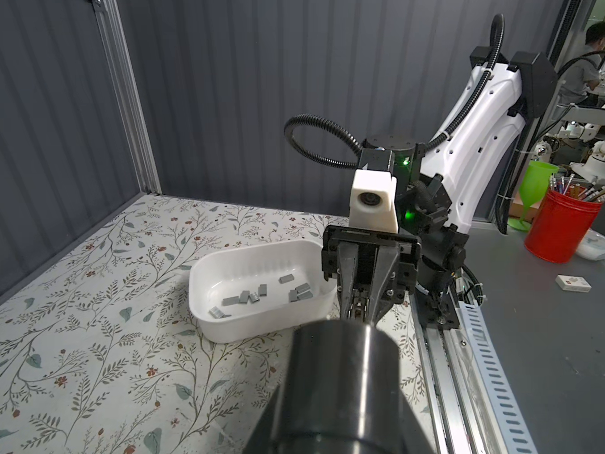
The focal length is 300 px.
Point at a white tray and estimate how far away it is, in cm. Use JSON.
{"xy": [256, 257], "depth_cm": 59.1}
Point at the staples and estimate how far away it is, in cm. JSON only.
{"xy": [250, 295], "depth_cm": 55.8}
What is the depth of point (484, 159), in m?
0.485
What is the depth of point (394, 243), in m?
0.294
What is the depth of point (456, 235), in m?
0.510
